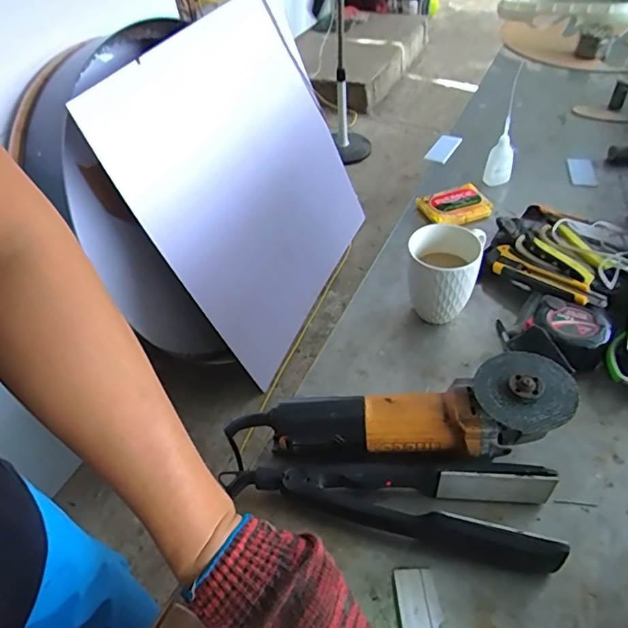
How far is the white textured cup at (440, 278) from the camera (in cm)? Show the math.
Edge pixels: (445, 224), (445, 324)
Actual span ≈ 12.4 cm
Apparent span = 324 − 224 = 100 px
Focal length ≈ 510 px
Depth = focal length × actual span ÷ apparent span = 510 × 12.4 ÷ 100 = 63.2 cm
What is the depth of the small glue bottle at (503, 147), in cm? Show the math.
Edge pixels: (522, 59), (494, 186)
Actual span ≈ 20.6 cm
Apparent span = √((522 − 494)² + (186 − 59)²) = 130 px
Depth = focal length × actual span ÷ apparent span = 510 × 20.6 ÷ 130 = 80.8 cm
